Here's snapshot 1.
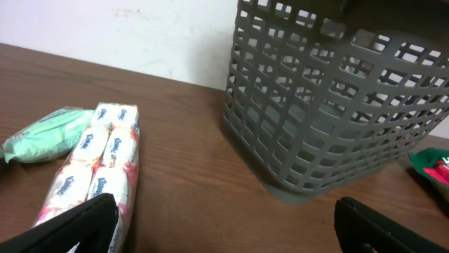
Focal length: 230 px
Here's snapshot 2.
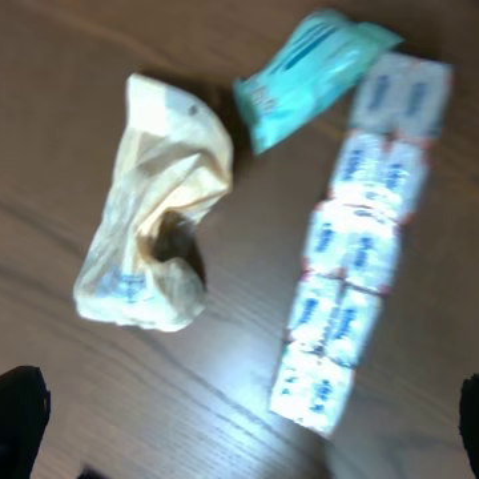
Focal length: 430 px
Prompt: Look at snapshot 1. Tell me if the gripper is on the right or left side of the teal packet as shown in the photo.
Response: right

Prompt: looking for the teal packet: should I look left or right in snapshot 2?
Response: right

